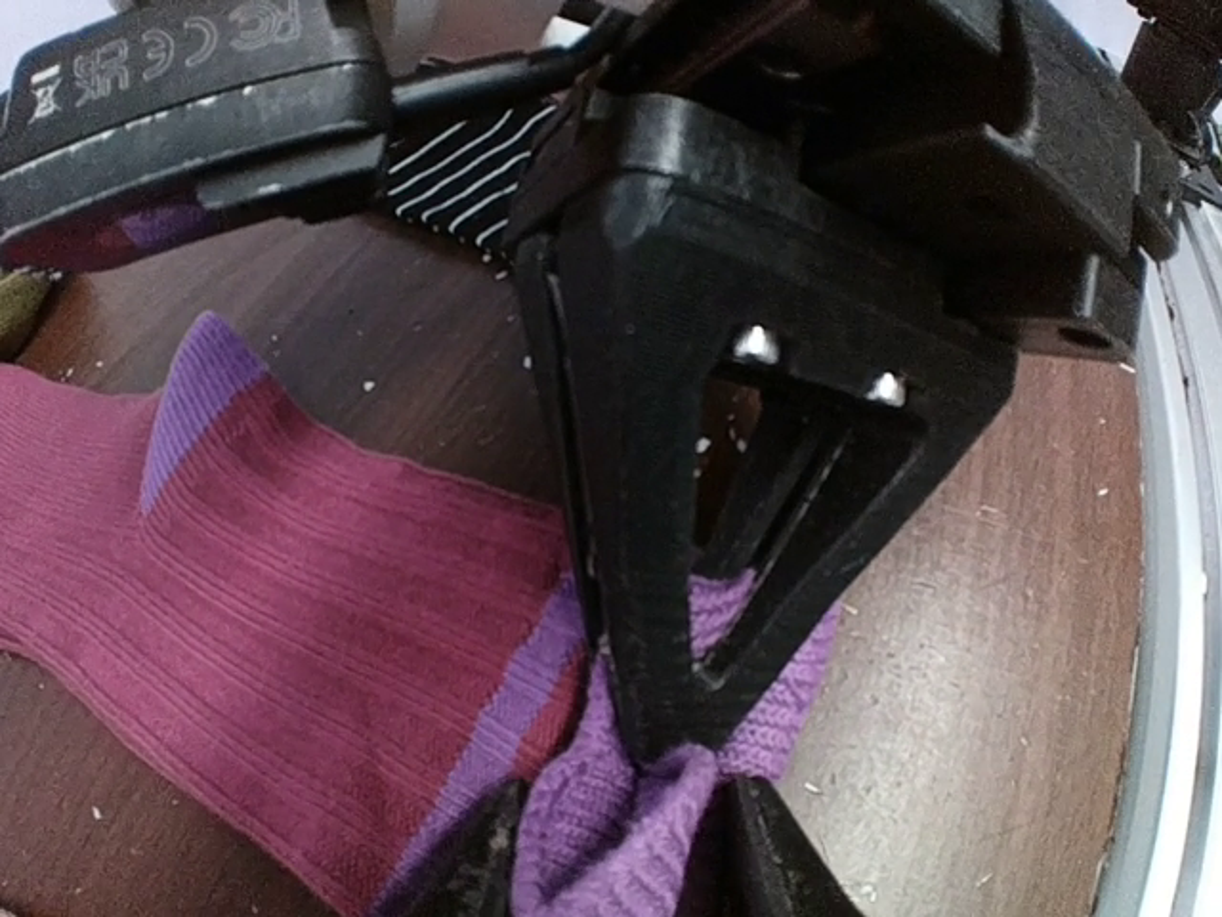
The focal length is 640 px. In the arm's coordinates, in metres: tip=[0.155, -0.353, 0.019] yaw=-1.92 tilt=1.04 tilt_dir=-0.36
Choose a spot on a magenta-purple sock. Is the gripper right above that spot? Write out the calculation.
Magenta-purple sock: at (608, 826)
Where the gripper would land: (634, 806)
Error right in the image ≈ -0.004 m
Error up in the image ≈ -0.005 m
Image right, in the arm's axes = (cos(yaw), sin(yaw)) = (cos(-1.92), sin(-1.92)) = (-0.342, -0.940)
Image up, in the arm's axes = (-sin(yaw), cos(yaw)) = (0.940, -0.342)
Move = error right × image right + error up × image up = -0.004 × (-0.342, -0.940) + (-0.005) × (0.940, -0.342) = (-0.003, 0.005) m
New position = tip + move = (0.155, -0.353) + (-0.003, 0.005) = (0.152, -0.348) m
Distance to move = √((-0.003)² + 0.005²) = 0.006 m
Lined up (within 0.02 m)? 0.006 < 0.02, so yes
